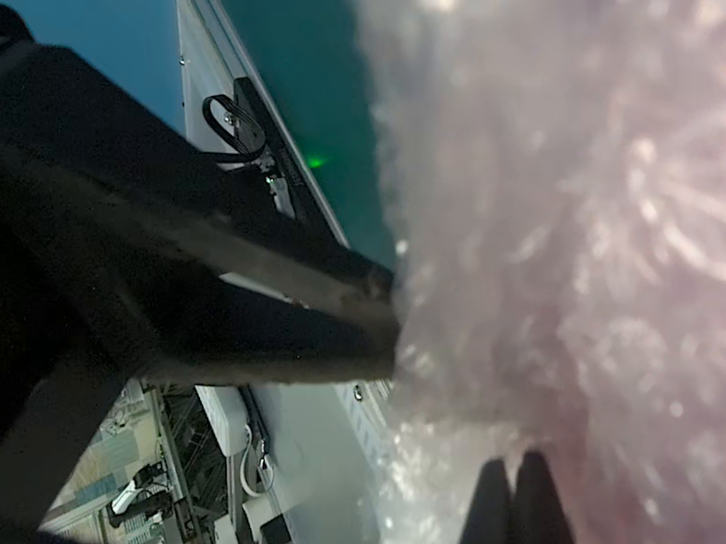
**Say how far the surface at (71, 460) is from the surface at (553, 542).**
I'd say 3.8 inches.

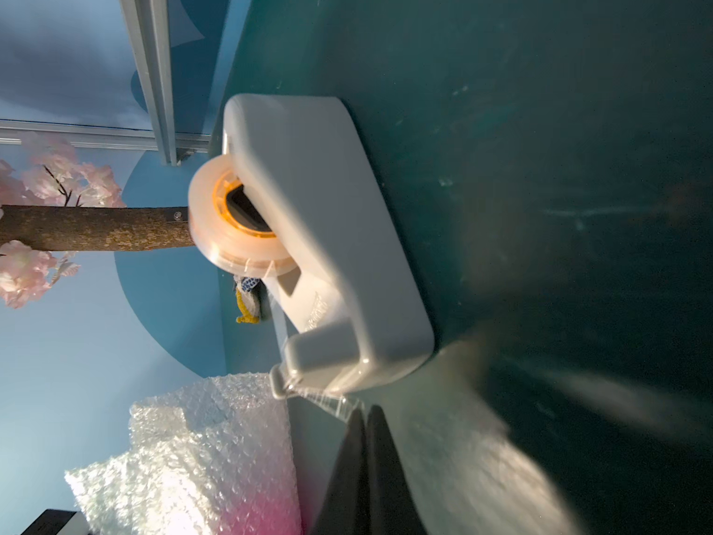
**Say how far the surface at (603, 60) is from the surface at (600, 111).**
I'd say 0.3 inches.

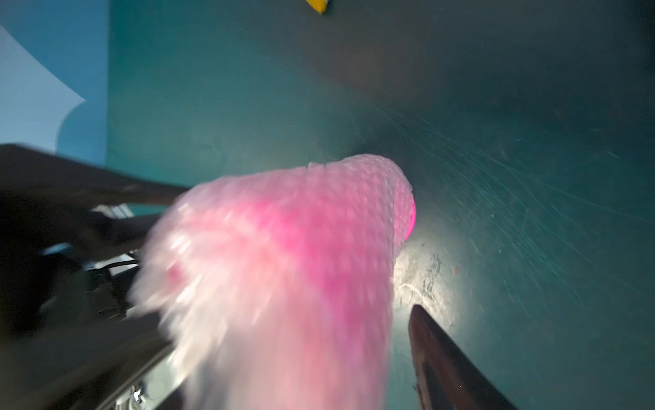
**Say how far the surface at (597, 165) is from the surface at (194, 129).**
I'd say 16.9 inches.

